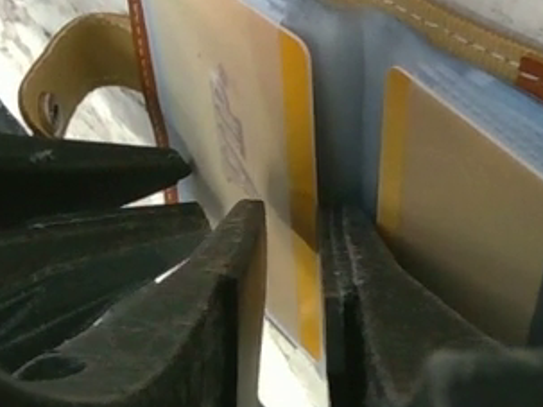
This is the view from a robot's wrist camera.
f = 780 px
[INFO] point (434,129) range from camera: 110 millimeters
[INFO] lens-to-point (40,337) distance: 170 millimeters
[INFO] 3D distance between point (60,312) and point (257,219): 57 millimeters
